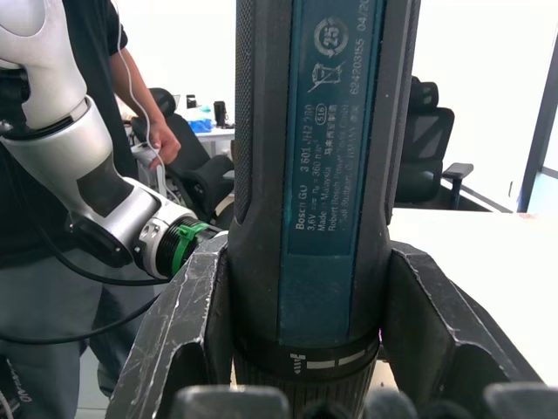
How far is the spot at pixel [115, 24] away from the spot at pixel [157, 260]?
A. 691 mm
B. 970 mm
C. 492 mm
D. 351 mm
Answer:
A.
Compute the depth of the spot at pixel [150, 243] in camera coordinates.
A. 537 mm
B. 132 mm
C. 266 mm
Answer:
C.
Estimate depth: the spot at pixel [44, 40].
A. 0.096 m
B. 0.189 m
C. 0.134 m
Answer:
B.
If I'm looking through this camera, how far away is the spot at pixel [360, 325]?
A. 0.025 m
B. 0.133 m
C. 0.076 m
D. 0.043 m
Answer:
C.
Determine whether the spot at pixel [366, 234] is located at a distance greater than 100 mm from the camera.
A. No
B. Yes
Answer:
A.
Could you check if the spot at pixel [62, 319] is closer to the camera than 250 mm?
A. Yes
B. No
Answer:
B.
